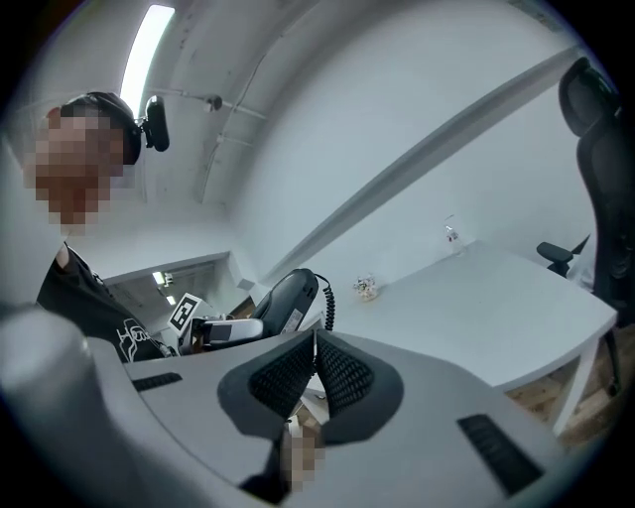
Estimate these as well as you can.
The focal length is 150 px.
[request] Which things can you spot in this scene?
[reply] a person, a white table, a black office chair, a ceiling light, a black-and-white square marker, gripper jaws
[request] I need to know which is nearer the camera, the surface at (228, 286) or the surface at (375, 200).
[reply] surface at (375, 200)
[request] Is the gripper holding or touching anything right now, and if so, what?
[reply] a small, partly blurred object between the jaws
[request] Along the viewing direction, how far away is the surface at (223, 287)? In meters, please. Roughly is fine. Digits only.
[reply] 3.2
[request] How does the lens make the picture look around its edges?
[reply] The wide fisheye view bends straight lines and leaves the corners dark.
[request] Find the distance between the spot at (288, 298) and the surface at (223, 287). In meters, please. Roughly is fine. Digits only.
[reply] 3.8
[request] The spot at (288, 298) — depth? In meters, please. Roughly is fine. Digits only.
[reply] 0.2
